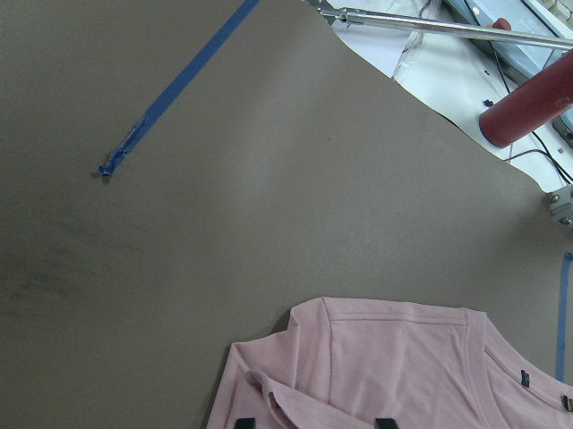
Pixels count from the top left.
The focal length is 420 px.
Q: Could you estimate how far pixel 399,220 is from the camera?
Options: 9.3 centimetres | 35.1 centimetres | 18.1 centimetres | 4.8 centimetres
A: 35.1 centimetres
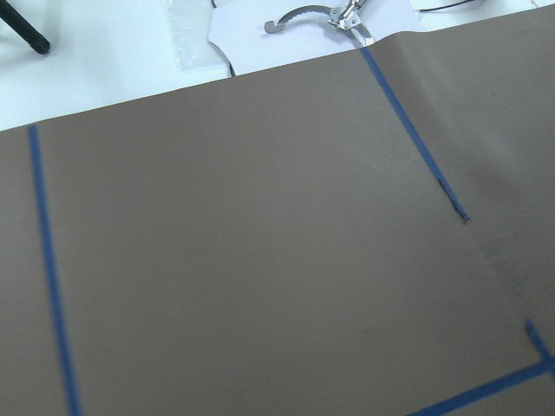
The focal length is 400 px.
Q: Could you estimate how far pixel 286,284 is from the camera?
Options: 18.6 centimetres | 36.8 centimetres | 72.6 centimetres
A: 36.8 centimetres
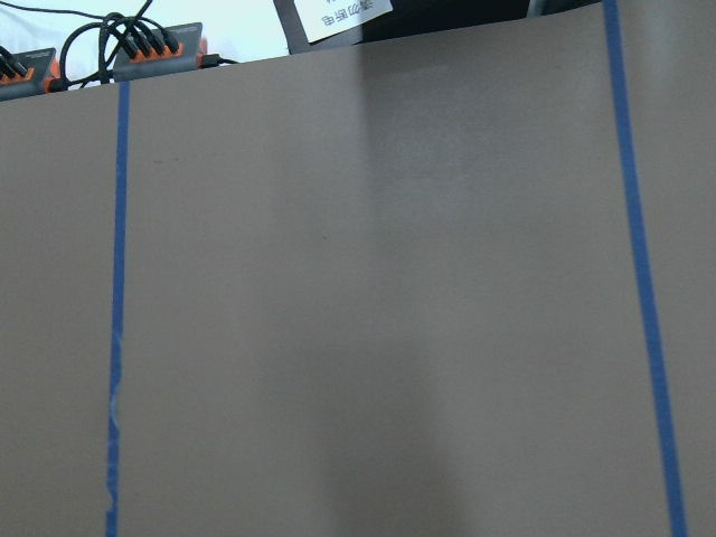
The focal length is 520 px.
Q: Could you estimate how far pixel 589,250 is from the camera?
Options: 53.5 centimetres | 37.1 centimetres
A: 37.1 centimetres
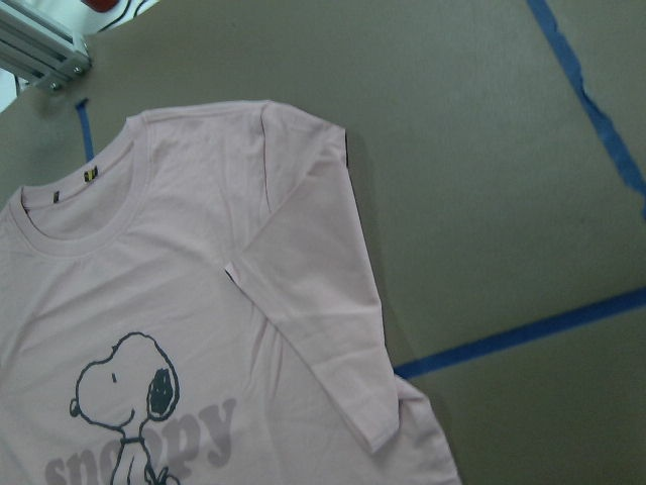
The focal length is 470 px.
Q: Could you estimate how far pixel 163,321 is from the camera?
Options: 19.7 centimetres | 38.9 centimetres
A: 38.9 centimetres
